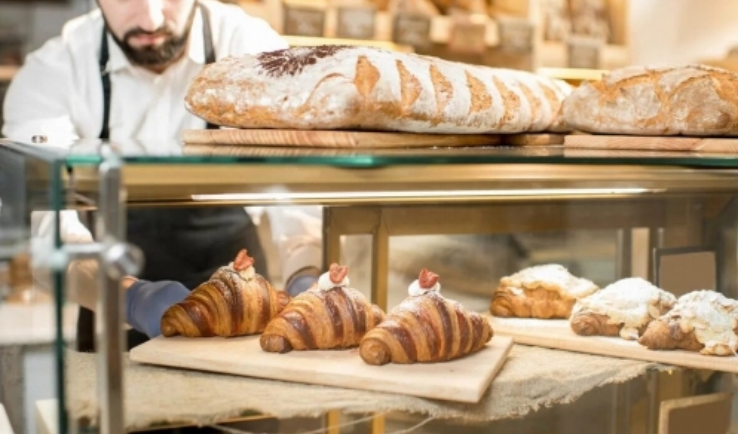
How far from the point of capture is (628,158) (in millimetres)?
1199

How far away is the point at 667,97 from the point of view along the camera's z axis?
1553 mm

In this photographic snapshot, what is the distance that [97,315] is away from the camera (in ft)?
3.12

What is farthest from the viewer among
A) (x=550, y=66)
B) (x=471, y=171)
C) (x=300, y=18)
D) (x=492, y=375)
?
(x=550, y=66)

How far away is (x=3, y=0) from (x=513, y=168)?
236 cm

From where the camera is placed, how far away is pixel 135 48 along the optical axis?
2815 millimetres

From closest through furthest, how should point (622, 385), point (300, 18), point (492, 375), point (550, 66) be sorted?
point (492, 375) < point (622, 385) < point (300, 18) < point (550, 66)

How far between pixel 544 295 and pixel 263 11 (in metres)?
1.67

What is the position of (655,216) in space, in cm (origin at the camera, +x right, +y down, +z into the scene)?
(46, 0, 160)

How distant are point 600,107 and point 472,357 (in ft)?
1.52

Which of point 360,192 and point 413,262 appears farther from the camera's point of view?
point 413,262

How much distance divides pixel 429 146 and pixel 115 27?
5.59 ft

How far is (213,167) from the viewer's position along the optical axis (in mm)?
969

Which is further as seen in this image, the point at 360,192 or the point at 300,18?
the point at 300,18

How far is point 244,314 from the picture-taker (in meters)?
1.39

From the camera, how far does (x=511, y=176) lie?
1184 millimetres

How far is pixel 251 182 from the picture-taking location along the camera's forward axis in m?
1.02

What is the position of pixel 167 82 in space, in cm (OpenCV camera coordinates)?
(-56, -37, 279)

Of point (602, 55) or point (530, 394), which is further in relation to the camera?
point (602, 55)

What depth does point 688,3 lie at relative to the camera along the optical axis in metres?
4.11

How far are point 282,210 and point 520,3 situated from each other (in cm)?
243

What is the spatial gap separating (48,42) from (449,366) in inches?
80.3

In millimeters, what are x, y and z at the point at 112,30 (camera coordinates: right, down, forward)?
(-723, -525, 2857)
